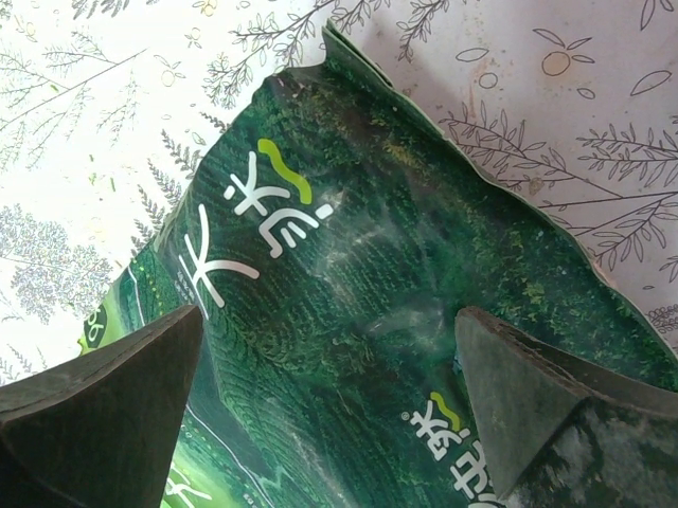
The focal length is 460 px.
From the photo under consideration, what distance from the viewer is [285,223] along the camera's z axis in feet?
0.502

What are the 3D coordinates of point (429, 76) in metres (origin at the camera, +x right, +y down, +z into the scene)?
(0.035, -0.068, 0.176)

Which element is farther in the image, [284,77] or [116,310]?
[116,310]

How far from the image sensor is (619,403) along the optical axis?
0.069 meters

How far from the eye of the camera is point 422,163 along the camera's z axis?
0.140 metres

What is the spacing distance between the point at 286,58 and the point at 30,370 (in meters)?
0.330

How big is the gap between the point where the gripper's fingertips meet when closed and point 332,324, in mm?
9

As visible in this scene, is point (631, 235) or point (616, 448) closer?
point (616, 448)

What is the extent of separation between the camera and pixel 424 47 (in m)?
0.174

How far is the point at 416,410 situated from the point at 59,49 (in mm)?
270

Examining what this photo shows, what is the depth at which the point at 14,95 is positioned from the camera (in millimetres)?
282

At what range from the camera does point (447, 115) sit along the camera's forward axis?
6.97 inches

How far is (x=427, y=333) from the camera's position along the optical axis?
0.156 metres

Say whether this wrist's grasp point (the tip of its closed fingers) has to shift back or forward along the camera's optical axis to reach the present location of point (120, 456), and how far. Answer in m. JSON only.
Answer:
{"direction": "back", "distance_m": 0.057}

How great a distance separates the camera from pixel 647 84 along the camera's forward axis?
0.488ft

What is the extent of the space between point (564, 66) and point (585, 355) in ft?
0.317

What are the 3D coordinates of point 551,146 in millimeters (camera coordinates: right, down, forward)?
(76, -38, 165)

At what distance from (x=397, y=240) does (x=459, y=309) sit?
0.032m

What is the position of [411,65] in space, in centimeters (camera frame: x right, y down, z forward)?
(2.8, -7.3, 17.8)

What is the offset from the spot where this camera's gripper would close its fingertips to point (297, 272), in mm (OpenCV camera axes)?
(-11, -14, 7)

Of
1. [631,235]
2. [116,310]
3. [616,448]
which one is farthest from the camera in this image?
[116,310]

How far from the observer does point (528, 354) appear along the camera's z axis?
0.099 meters

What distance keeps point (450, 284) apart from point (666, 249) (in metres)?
0.078

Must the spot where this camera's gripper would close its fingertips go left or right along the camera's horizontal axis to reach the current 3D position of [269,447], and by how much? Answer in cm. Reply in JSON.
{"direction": "left", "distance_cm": 2.1}

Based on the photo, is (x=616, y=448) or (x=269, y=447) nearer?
(x=616, y=448)

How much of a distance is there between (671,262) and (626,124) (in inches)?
1.97

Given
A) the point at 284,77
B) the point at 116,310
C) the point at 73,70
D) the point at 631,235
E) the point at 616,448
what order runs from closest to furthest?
1. the point at 616,448
2. the point at 284,77
3. the point at 631,235
4. the point at 116,310
5. the point at 73,70
